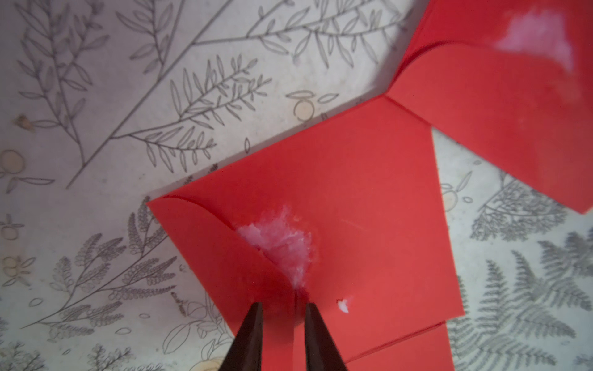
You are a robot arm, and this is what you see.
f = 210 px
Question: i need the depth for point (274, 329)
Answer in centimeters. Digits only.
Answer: 9.7

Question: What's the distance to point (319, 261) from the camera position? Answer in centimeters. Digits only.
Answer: 9.1

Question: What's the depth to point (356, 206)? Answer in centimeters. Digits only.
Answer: 8.6

